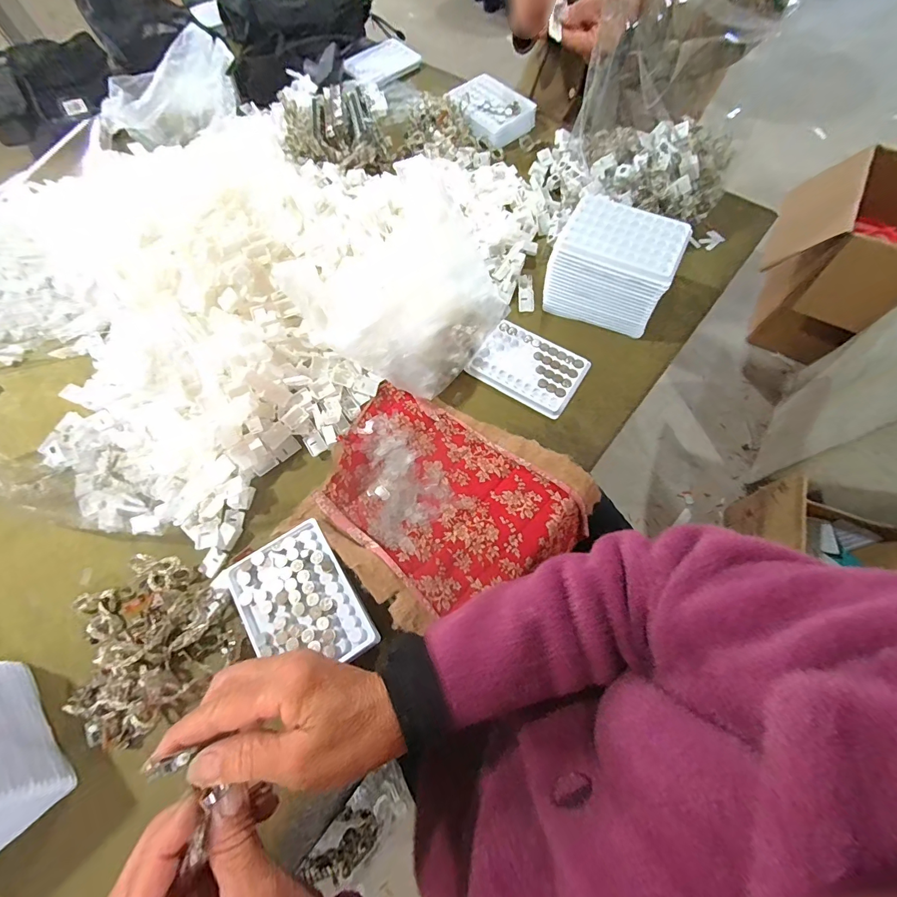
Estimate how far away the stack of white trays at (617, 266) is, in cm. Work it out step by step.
Endpoints: (633, 207), (592, 325)
True size ≈ 14.7 cm
Apparent size = sqrt((633 - 592)^2 + (325 - 207)^2) = 125 px
Focal length ≈ 400 px
Distance from the camera = focal length * true size / apparent size = 400 * 14.7 / 125 = 47.0 cm
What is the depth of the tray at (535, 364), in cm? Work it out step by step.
Endpoints: (482, 343), (574, 393)
True size ≈ 12.7 cm
Apparent size = sqrt((574 - 482)^2 + (393 - 343)^2) = 105 px
Distance from the camera = focal length * true size / apparent size = 400 * 12.7 / 105 = 48.4 cm
